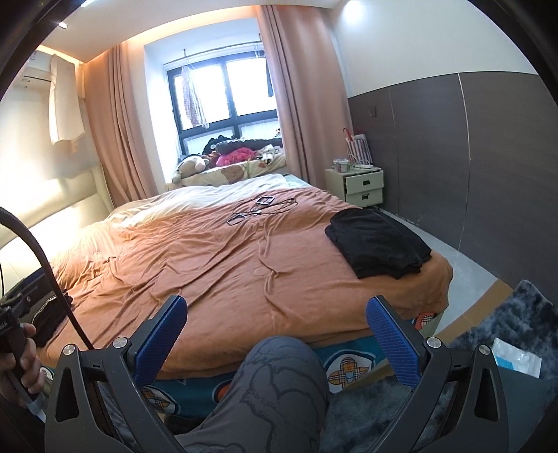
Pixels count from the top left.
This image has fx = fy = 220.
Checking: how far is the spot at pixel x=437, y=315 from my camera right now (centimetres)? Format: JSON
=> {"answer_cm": 44.5}
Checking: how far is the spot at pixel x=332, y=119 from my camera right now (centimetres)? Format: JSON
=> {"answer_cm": 174.2}
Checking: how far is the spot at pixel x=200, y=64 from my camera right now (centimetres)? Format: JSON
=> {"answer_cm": 212.5}
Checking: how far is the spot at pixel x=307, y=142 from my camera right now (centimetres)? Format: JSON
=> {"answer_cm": 177.2}
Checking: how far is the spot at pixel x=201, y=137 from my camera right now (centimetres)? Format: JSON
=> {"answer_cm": 256.3}
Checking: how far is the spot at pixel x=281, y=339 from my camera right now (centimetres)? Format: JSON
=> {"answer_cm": 33.1}
